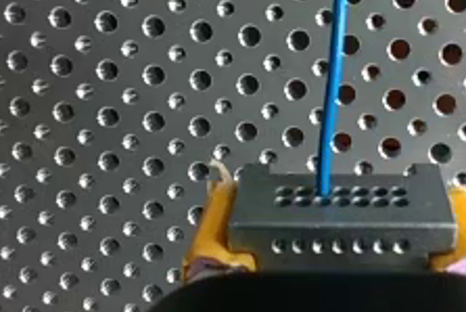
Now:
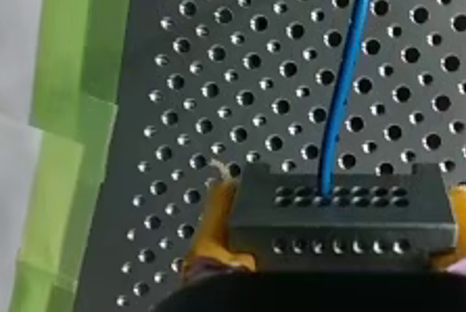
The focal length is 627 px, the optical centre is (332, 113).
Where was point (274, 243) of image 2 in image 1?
moved
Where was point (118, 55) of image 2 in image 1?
out of view
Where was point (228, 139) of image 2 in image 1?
[48, 25]
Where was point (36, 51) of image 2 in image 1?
out of view
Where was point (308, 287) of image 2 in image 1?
on the gripper
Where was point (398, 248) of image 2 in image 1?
moved
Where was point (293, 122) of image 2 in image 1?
out of view
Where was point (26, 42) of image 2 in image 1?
out of view
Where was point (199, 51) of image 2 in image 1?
out of view
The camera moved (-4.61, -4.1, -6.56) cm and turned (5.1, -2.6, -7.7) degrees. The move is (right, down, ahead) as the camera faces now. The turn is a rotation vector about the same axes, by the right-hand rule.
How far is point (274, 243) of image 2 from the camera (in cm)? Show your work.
Same point in image 1: it moved, so can't triangulate
Estimated depth ≈ 11.8 cm
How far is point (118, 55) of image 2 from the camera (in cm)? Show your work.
Same point in image 1: out of view, so can't triangulate
Estimated depth ≈ 34.3 cm
